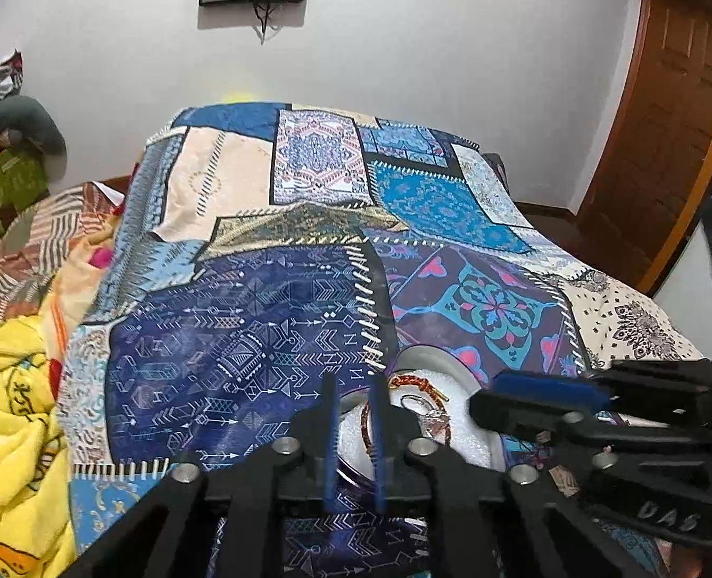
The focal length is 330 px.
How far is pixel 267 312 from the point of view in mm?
223

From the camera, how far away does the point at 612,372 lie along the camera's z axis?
0.389 ft

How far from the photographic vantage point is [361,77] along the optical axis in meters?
1.166

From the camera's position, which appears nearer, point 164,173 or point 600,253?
point 164,173

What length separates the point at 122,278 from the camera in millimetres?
262

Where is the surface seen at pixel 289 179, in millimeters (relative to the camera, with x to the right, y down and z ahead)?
(-112, -185, 521)

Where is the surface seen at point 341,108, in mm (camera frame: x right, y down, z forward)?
(-61, -775, 1249)

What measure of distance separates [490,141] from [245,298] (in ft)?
5.514

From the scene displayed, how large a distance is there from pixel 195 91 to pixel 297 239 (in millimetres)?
1211

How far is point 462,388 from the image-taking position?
0.607ft

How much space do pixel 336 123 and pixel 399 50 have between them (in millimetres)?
826

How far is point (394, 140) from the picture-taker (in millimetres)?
642

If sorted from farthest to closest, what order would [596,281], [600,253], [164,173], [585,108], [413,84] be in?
[600,253], [585,108], [413,84], [164,173], [596,281]

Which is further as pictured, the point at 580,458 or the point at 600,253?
the point at 600,253

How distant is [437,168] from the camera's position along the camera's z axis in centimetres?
63.9

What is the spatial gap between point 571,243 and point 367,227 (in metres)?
1.930

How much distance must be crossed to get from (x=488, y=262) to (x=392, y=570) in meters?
0.288

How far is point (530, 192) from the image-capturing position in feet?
5.849

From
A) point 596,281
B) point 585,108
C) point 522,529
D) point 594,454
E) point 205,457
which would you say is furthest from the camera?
point 585,108

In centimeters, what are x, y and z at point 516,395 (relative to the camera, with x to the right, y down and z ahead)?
(7.0, 4.6, 12.5)

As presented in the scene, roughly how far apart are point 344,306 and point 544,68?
181.5 centimetres

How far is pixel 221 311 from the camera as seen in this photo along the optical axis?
0.216 metres

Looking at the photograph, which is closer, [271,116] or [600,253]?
[271,116]
